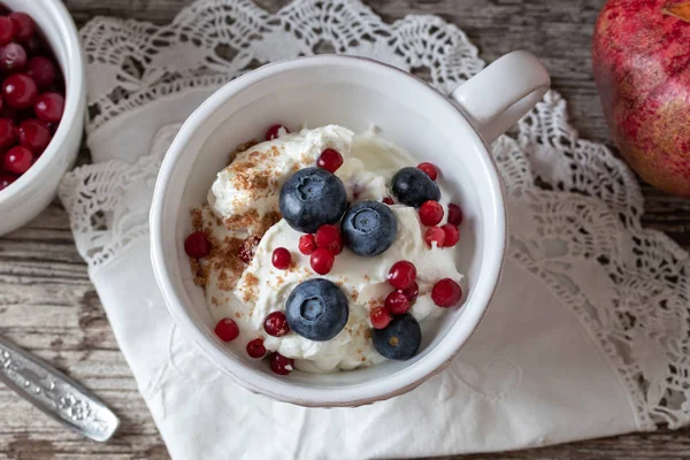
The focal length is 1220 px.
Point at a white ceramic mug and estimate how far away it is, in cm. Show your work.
Position in the image: (354, 110)
Endpoints: (165, 297), (547, 83)
Apparent size = sqrt((547 - 165)^2 + (297 - 83)^2) = 438 px
Real size: about 12.3 cm
Depth = focal length * real size / apparent size = 1220 * 12.3 / 438 = 34.3 cm
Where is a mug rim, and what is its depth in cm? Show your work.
Position in the image: (288, 386)
Endpoints: (181, 128), (450, 362)
Apparent size = sqrt((450 - 181)^2 + (362 - 128)^2) = 357 px
Real size: about 9.6 cm
Depth = focal length * real size / apparent size = 1220 * 9.6 / 357 = 32.8 cm
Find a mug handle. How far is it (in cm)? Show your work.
Position in the image: (503, 93)
Endpoints: (468, 119), (541, 63)
Apparent size = sqrt((541 - 468)^2 + (119 - 63)^2) = 92 px
Real size: about 2.5 cm
Depth = focal length * real size / apparent size = 1220 * 2.5 / 92 = 33.2 cm
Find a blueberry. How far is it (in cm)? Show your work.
Position in the image: (312, 199)
Endpoints: (281, 213), (344, 185)
Apparent size = sqrt((344 - 281)^2 + (213 - 185)^2) = 69 px
Real size: about 1.8 cm
Depth = focal length * real size / apparent size = 1220 * 1.8 / 69 = 31.8 cm
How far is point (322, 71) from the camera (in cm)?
34.9
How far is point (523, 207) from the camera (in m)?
0.40
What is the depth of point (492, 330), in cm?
38.8
